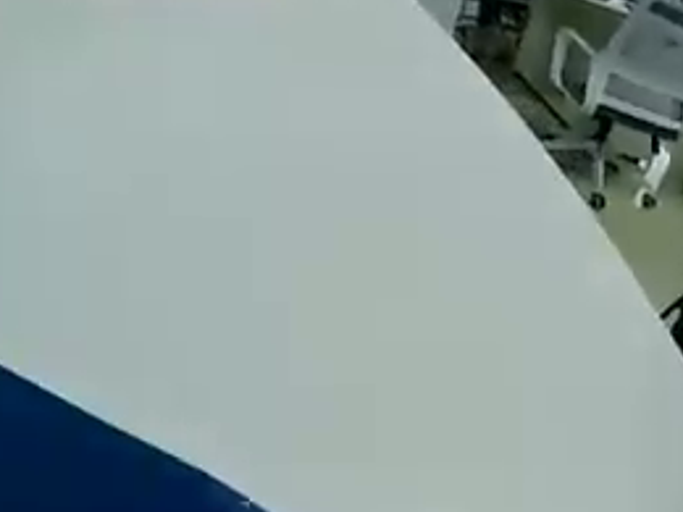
> Is the distance from the camera to the point at (116, 11) smaller than the distance from the camera to the white table seen at (219, 203)?
no
> Please tell me the depth of the point at (319, 40) as seen from the camera. No need to be exact. Spell it out.
forty-nine centimetres
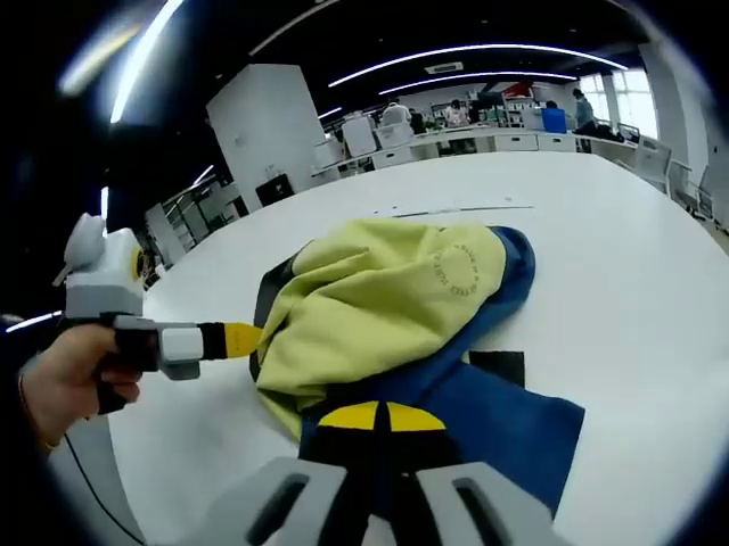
> Is the distance from the camera to the point at (267, 374) smaller than the distance from the camera to the point at (239, 253)?
yes
> Please tell me the depth of the bunched garment seen at (387, 302) as seen from the camera. No need to be exact. Spell it out.
fourteen centimetres
